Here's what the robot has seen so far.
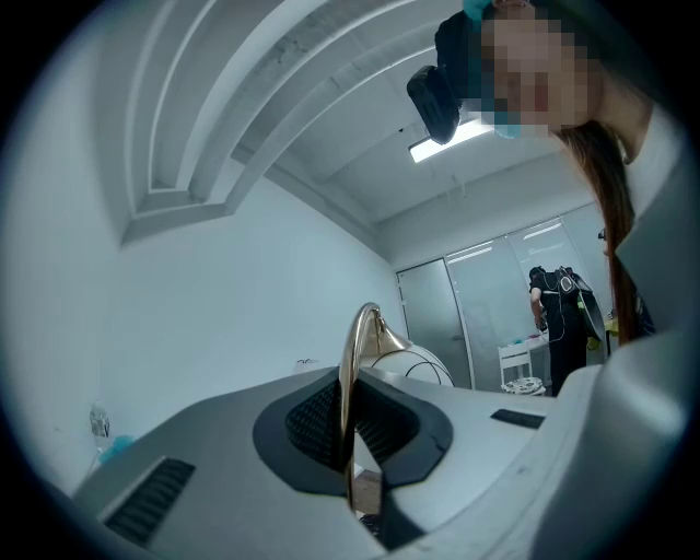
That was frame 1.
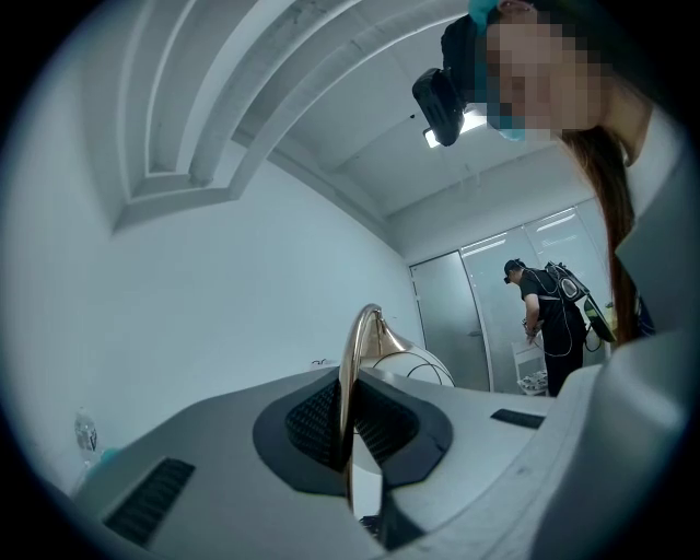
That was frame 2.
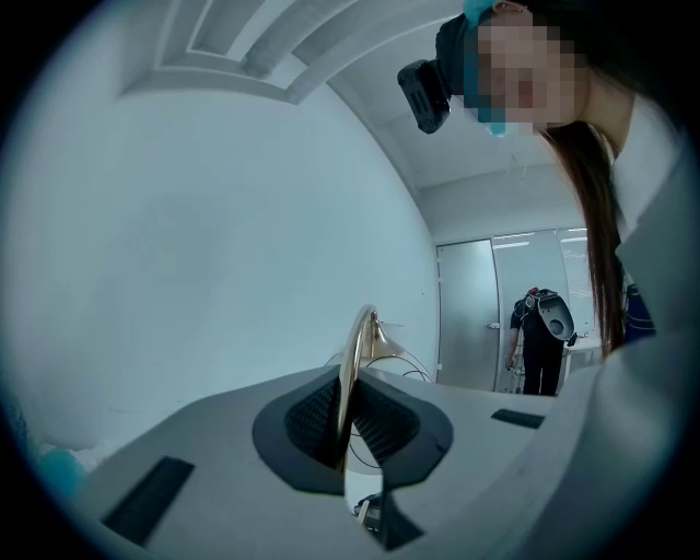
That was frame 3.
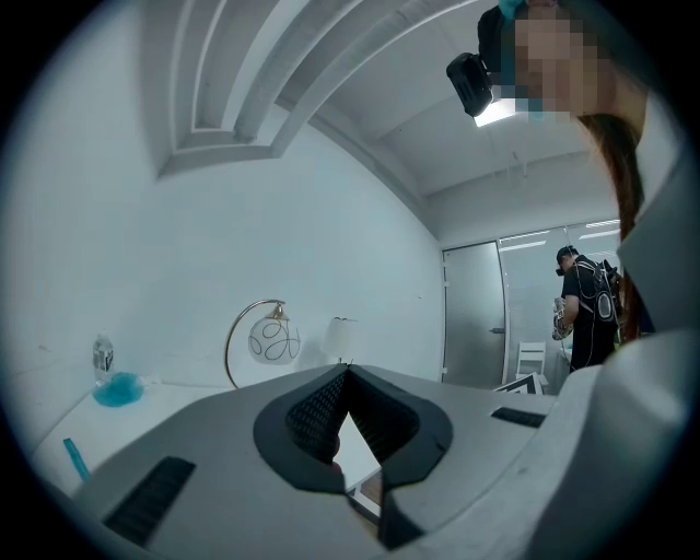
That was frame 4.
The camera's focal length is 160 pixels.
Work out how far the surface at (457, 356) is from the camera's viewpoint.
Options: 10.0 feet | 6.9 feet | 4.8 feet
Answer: 6.9 feet
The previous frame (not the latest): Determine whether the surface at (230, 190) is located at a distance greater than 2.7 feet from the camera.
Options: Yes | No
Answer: No
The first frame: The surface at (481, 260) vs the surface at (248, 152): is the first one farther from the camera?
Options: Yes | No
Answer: Yes
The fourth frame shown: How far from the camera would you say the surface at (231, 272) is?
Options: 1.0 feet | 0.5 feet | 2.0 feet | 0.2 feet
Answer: 2.0 feet
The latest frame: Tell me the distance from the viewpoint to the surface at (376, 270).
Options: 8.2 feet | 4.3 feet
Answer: 4.3 feet
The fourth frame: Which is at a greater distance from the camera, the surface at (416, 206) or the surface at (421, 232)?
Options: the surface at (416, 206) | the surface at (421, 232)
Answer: the surface at (416, 206)
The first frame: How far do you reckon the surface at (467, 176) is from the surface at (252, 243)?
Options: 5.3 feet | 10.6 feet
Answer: 10.6 feet
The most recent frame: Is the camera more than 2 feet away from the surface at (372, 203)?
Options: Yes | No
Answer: Yes
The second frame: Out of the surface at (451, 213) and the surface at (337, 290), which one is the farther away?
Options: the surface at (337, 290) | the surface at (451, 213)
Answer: the surface at (451, 213)
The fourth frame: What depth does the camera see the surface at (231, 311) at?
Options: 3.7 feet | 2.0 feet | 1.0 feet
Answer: 2.0 feet
